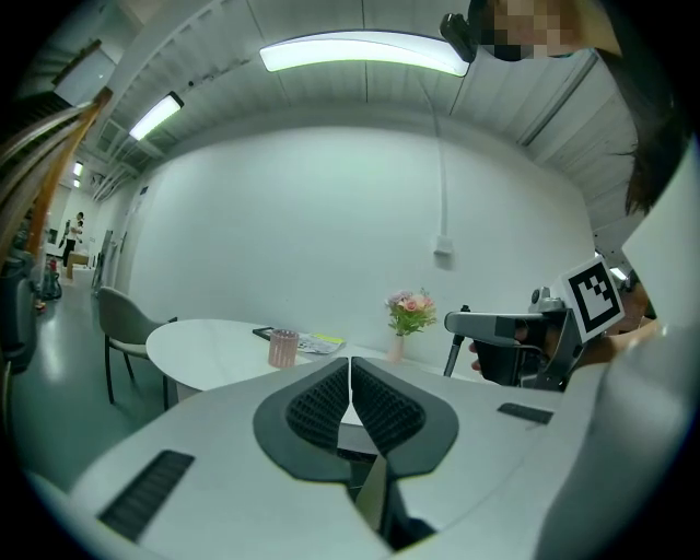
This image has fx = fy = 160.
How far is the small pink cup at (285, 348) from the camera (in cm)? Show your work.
Real span: about 8.0 cm
Opposite edges: (269, 347), (297, 350)
Span in the image = sqrt((297 - 269)^2 + (350 - 347)^2) = 28 px
Depth = focal length * real span / span in the image = 160 * 8.0 / 28 = 45.7 cm
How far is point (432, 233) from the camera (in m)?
0.864
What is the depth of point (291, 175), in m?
1.002
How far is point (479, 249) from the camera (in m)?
0.832
